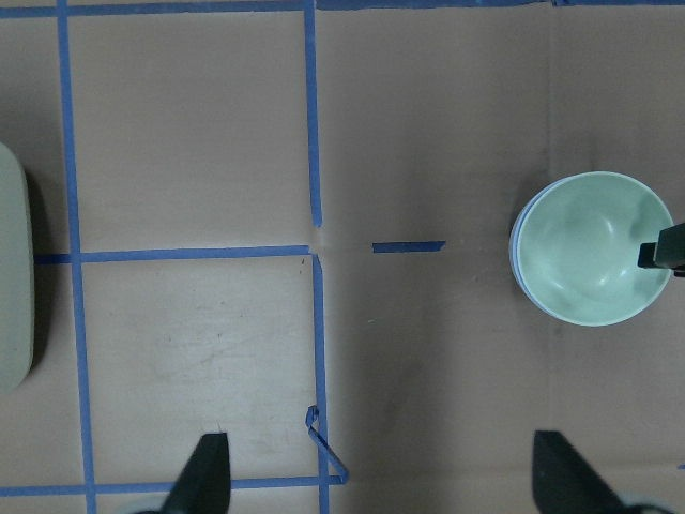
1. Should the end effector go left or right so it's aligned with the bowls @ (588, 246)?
right
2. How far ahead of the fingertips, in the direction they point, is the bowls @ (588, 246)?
33 centimetres
